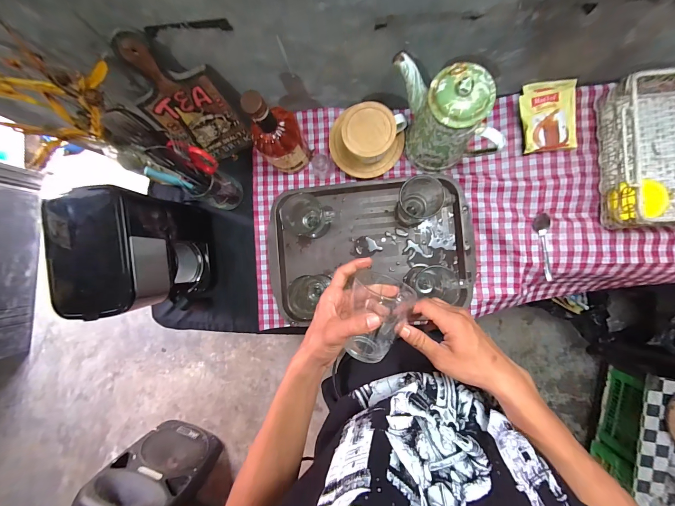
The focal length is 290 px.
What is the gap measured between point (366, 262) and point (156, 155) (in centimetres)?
38.4

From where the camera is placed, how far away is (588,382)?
119.1cm

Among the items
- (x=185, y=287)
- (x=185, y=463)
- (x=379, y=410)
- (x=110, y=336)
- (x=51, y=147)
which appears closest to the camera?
(x=379, y=410)

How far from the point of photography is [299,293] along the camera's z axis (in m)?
0.583

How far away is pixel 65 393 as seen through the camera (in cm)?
131.3

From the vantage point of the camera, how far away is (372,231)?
2.067ft

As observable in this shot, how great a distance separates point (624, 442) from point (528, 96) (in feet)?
4.030

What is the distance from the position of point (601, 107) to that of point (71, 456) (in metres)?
2.221

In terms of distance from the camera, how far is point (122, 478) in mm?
964

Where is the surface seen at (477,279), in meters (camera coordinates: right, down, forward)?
(0.293, 0.056, 0.596)

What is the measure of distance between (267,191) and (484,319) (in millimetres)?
1099

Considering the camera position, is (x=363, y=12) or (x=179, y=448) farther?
(x=179, y=448)

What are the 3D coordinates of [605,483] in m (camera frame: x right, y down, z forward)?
(0.260, 0.223, 0.276)

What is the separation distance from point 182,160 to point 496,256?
2.039ft

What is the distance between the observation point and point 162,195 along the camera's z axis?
66.8 centimetres

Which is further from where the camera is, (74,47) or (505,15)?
(74,47)

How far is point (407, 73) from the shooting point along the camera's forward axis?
0.454m

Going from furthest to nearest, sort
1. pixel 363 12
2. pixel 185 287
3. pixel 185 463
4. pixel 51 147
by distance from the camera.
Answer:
pixel 51 147
pixel 185 463
pixel 185 287
pixel 363 12

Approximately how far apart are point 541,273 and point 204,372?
54.04 inches

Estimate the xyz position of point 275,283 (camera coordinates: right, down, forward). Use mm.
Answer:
(-138, 67, 636)

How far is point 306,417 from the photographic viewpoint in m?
0.347

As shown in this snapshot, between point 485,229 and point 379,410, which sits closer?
point 379,410

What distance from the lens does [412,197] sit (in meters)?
0.571
